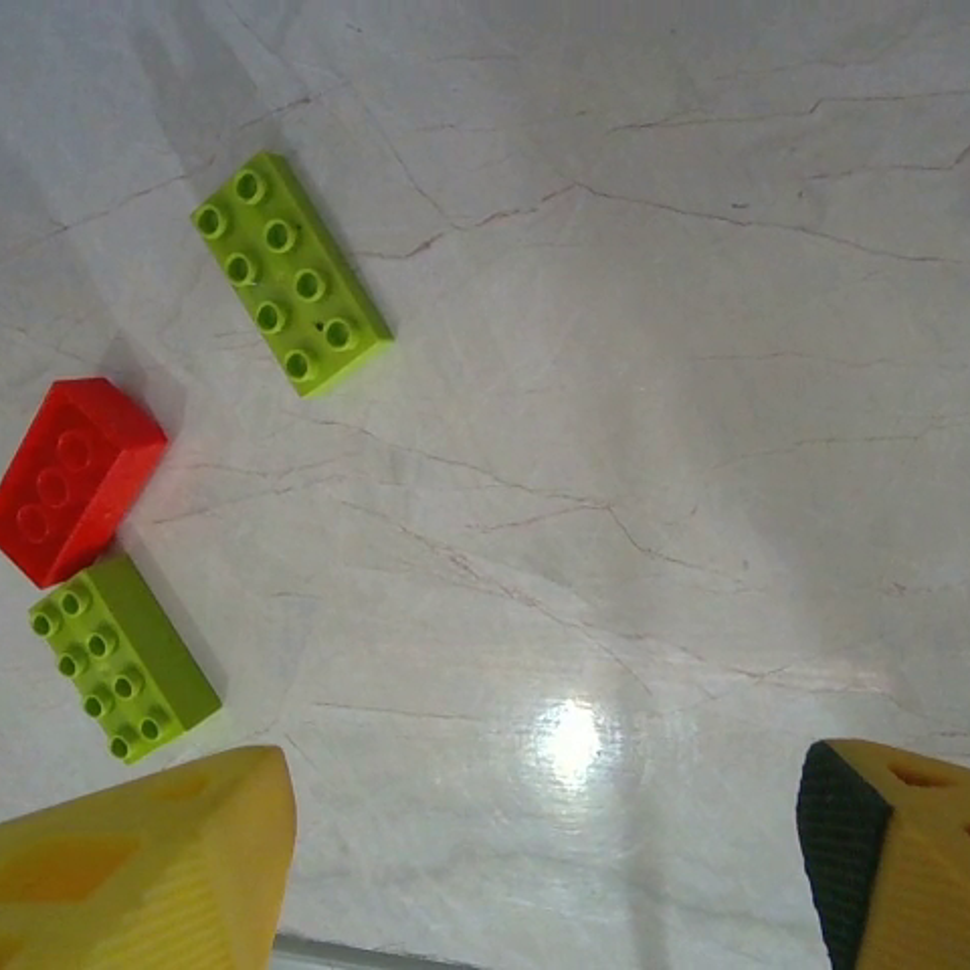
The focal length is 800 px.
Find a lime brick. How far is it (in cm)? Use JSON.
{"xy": [124, 657], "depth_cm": 25.8}
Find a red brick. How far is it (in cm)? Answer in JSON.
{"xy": [71, 479], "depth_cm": 24.7}
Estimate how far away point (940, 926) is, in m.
0.06
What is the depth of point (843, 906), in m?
0.08
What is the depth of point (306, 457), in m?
0.25
